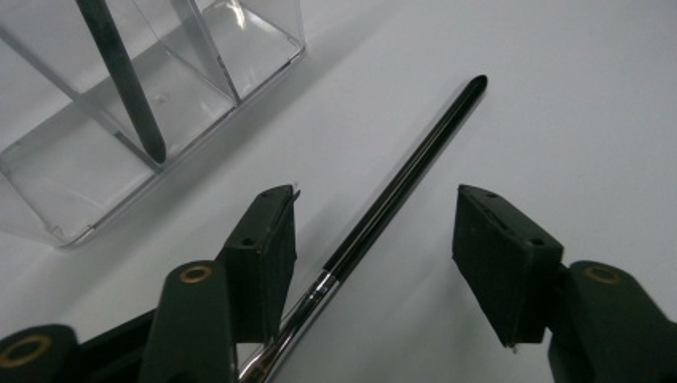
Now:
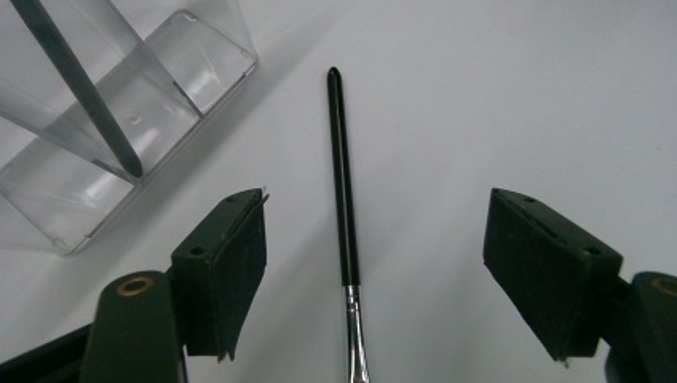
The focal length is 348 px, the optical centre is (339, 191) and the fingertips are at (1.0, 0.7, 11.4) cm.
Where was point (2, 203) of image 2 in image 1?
[3, 184]
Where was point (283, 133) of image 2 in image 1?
[329, 125]
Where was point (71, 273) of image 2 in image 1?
[67, 269]
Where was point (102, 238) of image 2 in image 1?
[109, 231]
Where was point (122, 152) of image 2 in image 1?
[147, 134]
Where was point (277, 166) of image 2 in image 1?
[319, 161]
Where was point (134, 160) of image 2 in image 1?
[160, 143]
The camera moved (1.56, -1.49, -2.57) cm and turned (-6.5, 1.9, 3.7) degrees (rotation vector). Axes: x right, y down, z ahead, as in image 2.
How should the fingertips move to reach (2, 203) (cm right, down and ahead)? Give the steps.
Same point in image 1: (3, 184)
Lens distortion: small
Without the rotation = (3, 184) rotated by (6.5, -1.9, -3.7) degrees = (-23, 166)
Disparity in y = 166 - 203 = -37 px
Pixels from centre = 166 - 191 = -25 px
Depth = (focal length × move down - pixels from centre × move ahead) / disparity = (348 × (-1.49) - (-25) × (-2.57)) / (-37) = (-518.52 - 64.25) / (-37) = -582.77 / (-37) = 15.8 cm
Right of the camera ≈ -15.5 cm
Down from the camera ≈ 0.6 cm
From the fingertips = (right, down, depth) - fingertips = (-15.5, 0.6, 15.8) - (1.0, 0.7, 11.4) = (-16.5, -0.1, 4.4) cm
Between the fingers? no
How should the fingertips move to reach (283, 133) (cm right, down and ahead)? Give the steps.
Same point in image 1: (329, 125)
Lens distortion: small
Without the rotation = (329, 125) rotated by (6.5, -1.9, -3.7) degrees = (311, 84)
Disparity in y = 84 - 133 = -49 px
Pixels from centre = 84 - 191 = -107 px
Depth = (focal length × move down - pixels from centre × move ahead) / disparity = (348 × (-1.49) - (-107) × (-2.57)) / (-49) = (-518.52 - 274.99) / (-49) = -793.51 / (-49) = 16.2 cm
Right of the camera = (x - centre x) × depth / focal length = (283 - 339) × 16.2 / 348 = -2.6 cm
Down from the camera = (y - centre y) × depth / focal length = (133 - 191) × 16.2 / 348 = -2.7 cm
From the fingertips = (right, down, depth) - fingertips = (-2.6, -2.7, 16.2) - (1.0, 0.7, 11.4) = (-3.6, -3.4, 4.8) cm
Between the fingers? no
